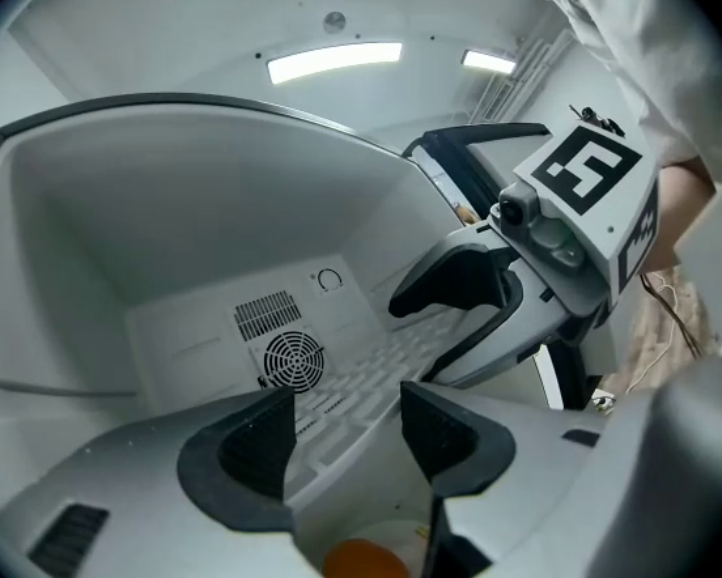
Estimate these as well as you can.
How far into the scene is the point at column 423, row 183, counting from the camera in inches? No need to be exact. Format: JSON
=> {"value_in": 9}
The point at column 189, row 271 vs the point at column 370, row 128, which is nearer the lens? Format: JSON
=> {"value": "point at column 189, row 271"}
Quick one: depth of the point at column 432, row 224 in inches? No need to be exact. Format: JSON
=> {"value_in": 10}
